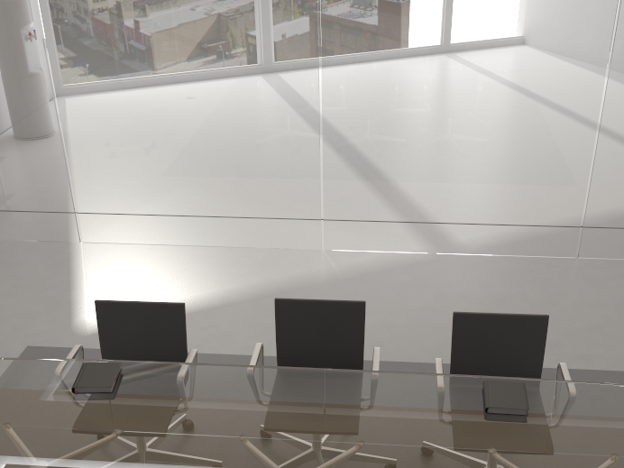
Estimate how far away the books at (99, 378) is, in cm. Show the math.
Edges: (76, 378), (119, 377)
Actual size: about 17.7 cm
Size in pixels = sqrt((119 - 76)^2 + (378 - 377)^2) = 43 px
Focal length: about 800 px
Depth = focal length * actual size / size in pixels = 800 * 17.7 / 43 = 329.3 cm
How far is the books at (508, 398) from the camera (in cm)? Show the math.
Edges: (483, 398), (527, 398)
Actual size: about 17.2 cm
Size in pixels = 527 - 483 = 44 px
Depth = focal length * actual size / size in pixels = 800 * 17.2 / 44 = 312.7 cm
